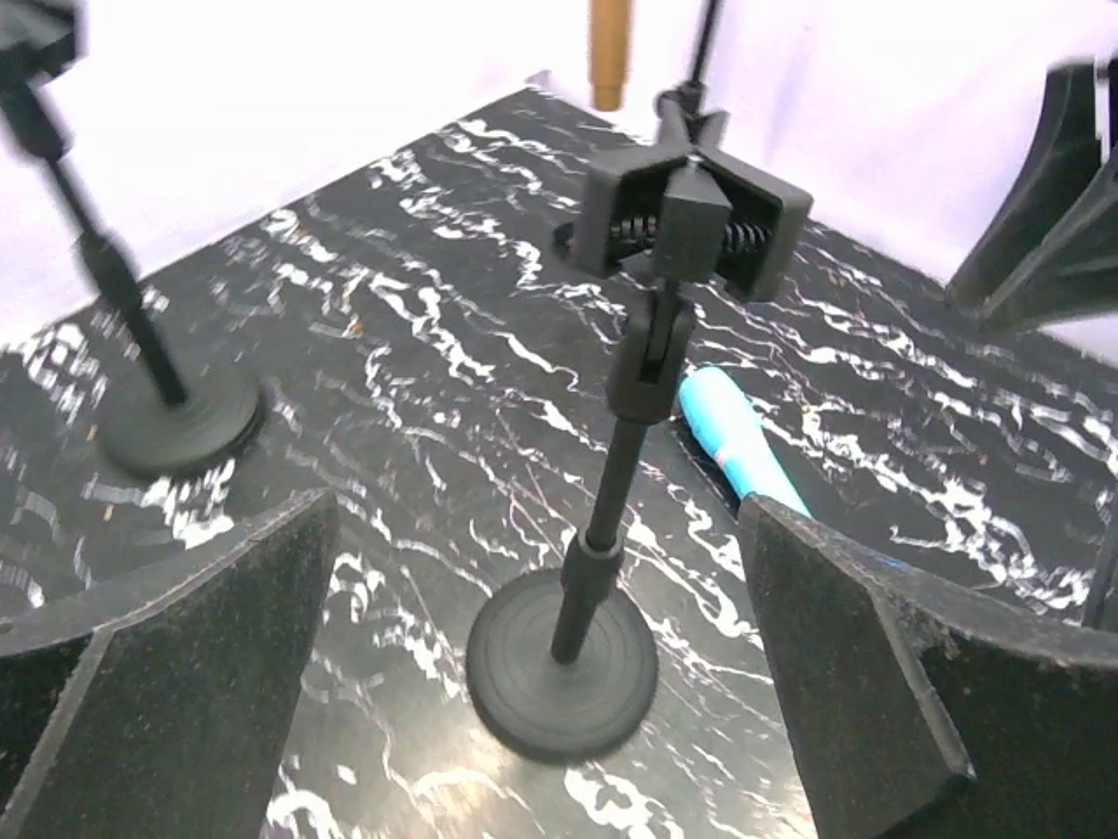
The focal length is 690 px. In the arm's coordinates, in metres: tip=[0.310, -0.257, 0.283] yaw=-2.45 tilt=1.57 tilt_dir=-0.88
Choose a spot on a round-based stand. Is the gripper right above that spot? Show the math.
Round-based stand: at (556, 712)
Spot straight below the gripper: (483, 788)
Gap right in the picture ≈ 0.037 m
Gap up in the picture ≈ 0.037 m
Picture right, in the arm's axes = (cos(yaw), sin(yaw)) = (cos(-2.45), sin(-2.45)) = (-0.770, -0.638)
Picture up, in the arm's axes = (-sin(yaw), cos(yaw)) = (0.638, -0.770)
Move = gap right × picture right + gap up × picture up = 0.037 × (-0.770, -0.638) + 0.037 × (0.638, -0.770) = (-0.005, -0.052) m
New position = tip + move = (0.310, -0.257) + (-0.005, -0.052) = (0.305, -0.309) m
Length of the move = √((-0.005)² + (-0.052)²) = 0.052 m
Lined up (within 0.02 m)? 0.052 ≥ 0.02, so no
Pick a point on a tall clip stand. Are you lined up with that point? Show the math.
Tall clip stand: at (172, 429)
Spot straight below the gripper: (483, 788)
Gap right in the picture ≈ -0.219 m
Gap up in the picture ≈ 0.206 m
Picture right, in the arm's axes = (cos(yaw), sin(yaw)) = (cos(-2.45), sin(-2.45)) = (-0.770, -0.638)
Picture up, in the arm's axes = (-sin(yaw), cos(yaw)) = (0.638, -0.770)
Move = gap right × picture right + gap up × picture up = -0.219 × (-0.770, -0.638) + 0.206 × (0.638, -0.770) = (0.300, -0.019) m
New position = tip + move = (0.310, -0.257) + (0.300, -0.019) = (0.610, -0.276) m
Length of the move = √(0.300² + (-0.019)²) = 0.301 m
Lined up (within 0.02 m)? 0.301 ≥ 0.02, so no
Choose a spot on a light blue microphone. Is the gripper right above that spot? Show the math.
Light blue microphone: at (724, 420)
Spot straight below the gripper: (483, 788)
Gap right in the picture ≈ 0.149 m
Gap up in the picture ≈ 0.221 m
Picture right, in the arm's axes = (cos(yaw), sin(yaw)) = (cos(-2.45), sin(-2.45)) = (-0.770, -0.638)
Picture up, in the arm's axes = (-sin(yaw), cos(yaw)) = (0.638, -0.770)
Move = gap right × picture right + gap up × picture up = 0.149 × (-0.770, -0.638) + 0.221 × (0.638, -0.770) = (0.026, -0.265) m
New position = tip + move = (0.310, -0.257) + (0.026, -0.265) = (0.336, -0.522) m
Length of the move = √(0.026² + (-0.265)²) = 0.266 m
Lined up (within 0.02 m)? 0.266 ≥ 0.02, so no
